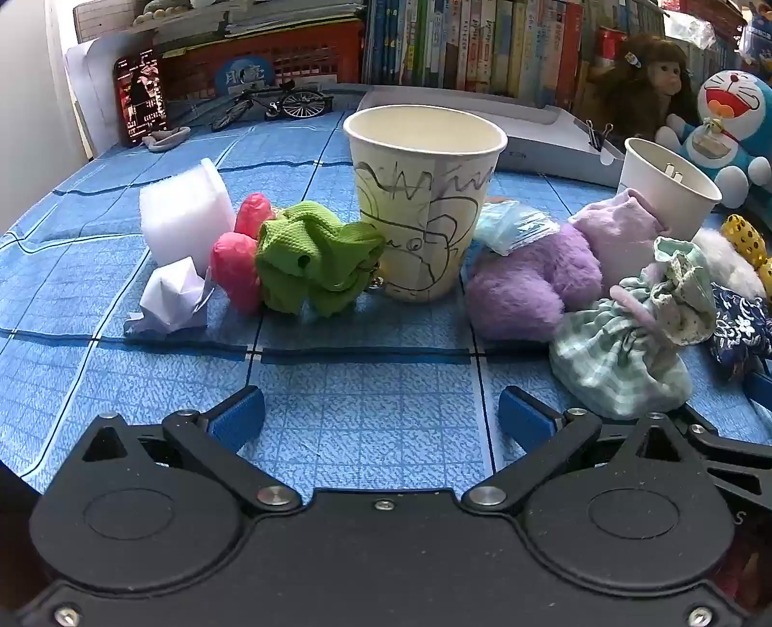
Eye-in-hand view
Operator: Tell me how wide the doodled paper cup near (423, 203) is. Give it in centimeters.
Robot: 6.1 centimeters.
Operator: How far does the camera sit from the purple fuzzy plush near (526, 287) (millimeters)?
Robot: 161 millimeters.
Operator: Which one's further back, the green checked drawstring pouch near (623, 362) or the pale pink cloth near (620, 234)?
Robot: The pale pink cloth.
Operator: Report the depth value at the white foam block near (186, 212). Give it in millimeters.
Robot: 177 millimeters.
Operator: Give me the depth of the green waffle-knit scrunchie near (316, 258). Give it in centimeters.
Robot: 14.8 centimeters.
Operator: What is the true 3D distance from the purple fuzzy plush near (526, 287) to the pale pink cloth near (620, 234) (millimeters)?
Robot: 63 millimeters.
